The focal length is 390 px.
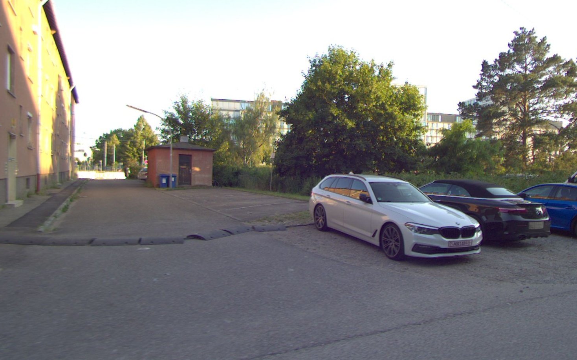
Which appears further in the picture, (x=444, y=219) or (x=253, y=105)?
(x=253, y=105)

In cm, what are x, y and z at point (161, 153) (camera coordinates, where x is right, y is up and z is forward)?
(-931, 186, 2956)

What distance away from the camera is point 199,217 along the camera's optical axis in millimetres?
11386

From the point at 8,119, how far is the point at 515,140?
40824mm

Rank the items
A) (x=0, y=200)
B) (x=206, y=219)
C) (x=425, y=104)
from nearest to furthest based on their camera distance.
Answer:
(x=206, y=219) < (x=0, y=200) < (x=425, y=104)

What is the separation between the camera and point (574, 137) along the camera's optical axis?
35.6 metres

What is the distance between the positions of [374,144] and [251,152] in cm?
2677

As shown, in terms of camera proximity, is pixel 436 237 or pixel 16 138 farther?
pixel 16 138

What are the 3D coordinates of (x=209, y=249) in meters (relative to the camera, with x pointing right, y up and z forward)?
(-1.46, -1.24, 7.31)

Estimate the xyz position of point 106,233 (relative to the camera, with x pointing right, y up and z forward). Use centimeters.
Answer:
(-393, -112, 874)

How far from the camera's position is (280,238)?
337 inches

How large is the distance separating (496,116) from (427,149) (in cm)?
1867

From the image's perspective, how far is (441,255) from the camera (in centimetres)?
735

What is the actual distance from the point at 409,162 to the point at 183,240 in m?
21.5

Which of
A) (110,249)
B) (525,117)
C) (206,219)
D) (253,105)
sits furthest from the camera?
(253,105)

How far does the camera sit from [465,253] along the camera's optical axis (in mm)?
7420

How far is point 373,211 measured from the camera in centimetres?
761

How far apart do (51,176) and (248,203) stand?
17793mm

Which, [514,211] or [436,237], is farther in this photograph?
[514,211]

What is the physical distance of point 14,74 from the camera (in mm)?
14667

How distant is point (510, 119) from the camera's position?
1709 inches

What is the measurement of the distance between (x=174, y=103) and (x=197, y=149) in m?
7.37

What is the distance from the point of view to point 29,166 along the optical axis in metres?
18.1
